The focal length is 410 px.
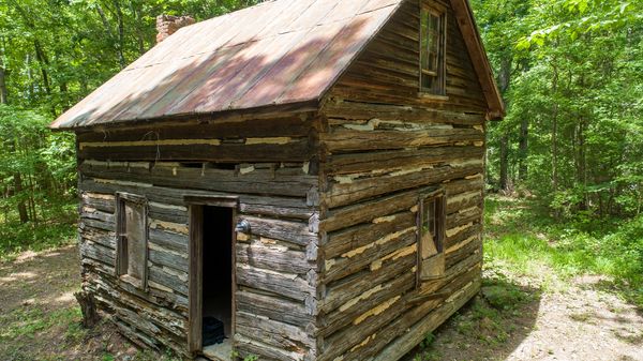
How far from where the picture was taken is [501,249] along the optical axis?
12.1 m

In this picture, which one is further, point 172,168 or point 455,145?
point 455,145

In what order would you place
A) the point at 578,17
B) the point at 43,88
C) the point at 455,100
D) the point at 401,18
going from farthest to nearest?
1. the point at 43,88
2. the point at 578,17
3. the point at 455,100
4. the point at 401,18

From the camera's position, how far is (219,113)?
4727mm

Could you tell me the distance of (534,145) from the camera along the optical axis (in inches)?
678

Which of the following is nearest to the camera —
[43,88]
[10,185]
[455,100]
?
[455,100]

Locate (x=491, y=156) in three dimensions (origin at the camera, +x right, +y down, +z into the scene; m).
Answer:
(10.41, -1.44, 24.84)

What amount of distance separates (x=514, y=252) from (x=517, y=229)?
3269mm

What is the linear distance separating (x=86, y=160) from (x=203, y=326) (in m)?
4.29

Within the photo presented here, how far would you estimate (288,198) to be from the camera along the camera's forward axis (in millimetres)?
4879

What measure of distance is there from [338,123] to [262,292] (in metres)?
2.34

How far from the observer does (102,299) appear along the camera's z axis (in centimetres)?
809

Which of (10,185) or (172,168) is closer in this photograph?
(172,168)

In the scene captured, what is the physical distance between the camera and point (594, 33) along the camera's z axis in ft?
44.9

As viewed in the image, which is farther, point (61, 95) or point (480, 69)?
point (61, 95)

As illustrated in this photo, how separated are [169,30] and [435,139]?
26.6 ft

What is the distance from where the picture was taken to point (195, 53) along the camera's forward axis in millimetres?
7727

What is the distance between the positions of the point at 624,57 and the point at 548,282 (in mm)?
9041

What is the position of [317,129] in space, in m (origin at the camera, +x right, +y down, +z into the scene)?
(-0.04, -0.59, 4.62)

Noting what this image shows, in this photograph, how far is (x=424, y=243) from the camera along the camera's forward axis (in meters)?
7.10

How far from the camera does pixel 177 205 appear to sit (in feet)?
20.4

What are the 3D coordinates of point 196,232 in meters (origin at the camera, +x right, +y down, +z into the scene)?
(-1.85, 0.78, 6.02)

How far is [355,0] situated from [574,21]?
15.4ft
